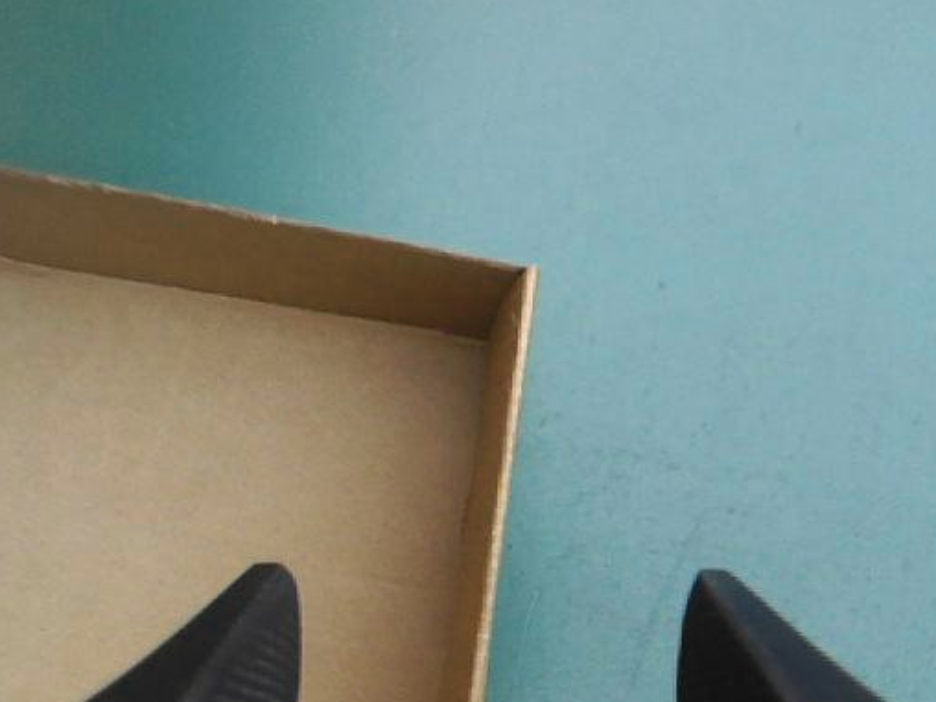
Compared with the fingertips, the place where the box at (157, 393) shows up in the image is higher.
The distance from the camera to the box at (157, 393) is 0.33 m.
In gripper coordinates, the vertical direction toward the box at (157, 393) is down.
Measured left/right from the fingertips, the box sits 0.12 m left.
